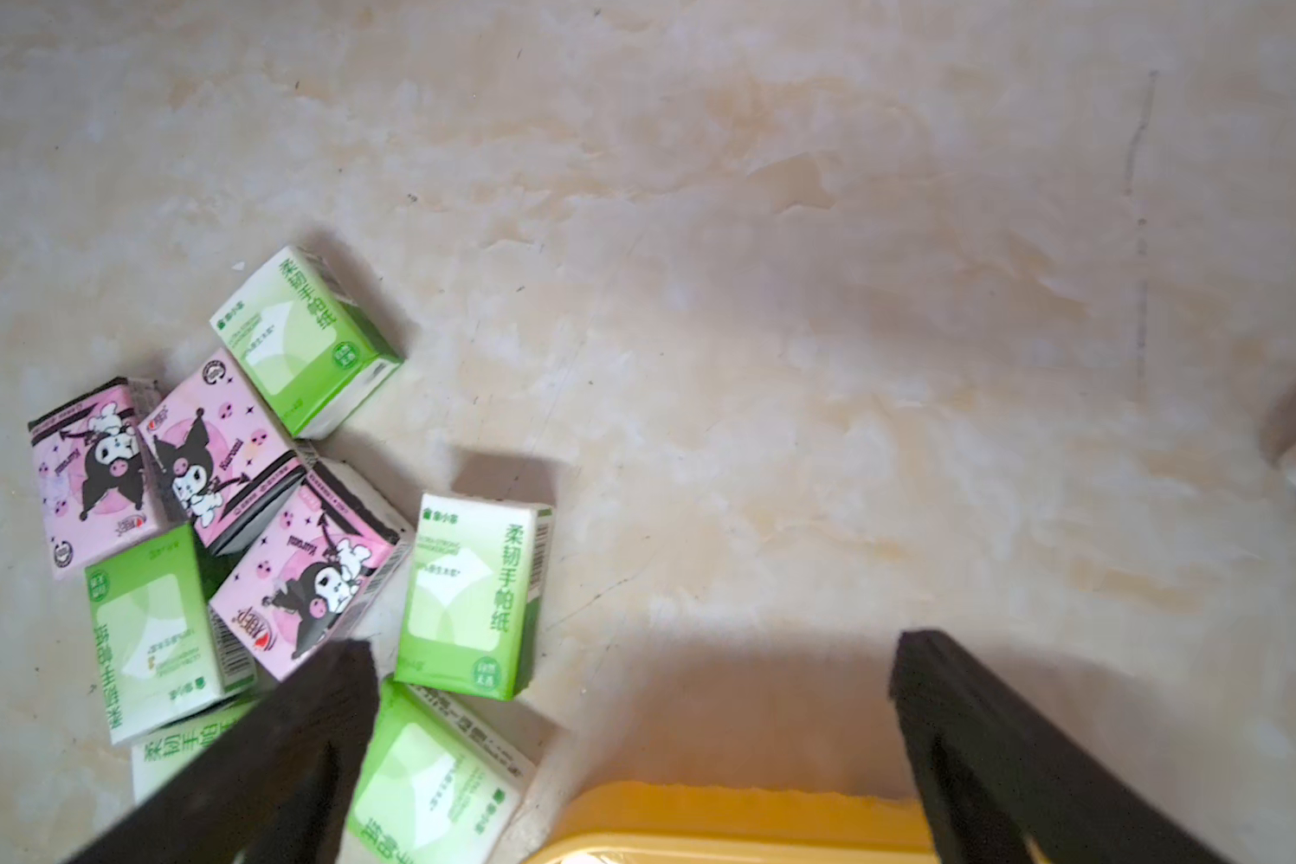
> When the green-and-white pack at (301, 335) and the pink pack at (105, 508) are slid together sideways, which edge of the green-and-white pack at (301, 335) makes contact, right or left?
left
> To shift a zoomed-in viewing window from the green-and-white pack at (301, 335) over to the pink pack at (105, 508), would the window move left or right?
left
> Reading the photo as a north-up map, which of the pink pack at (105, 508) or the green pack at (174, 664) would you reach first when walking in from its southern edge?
the green pack
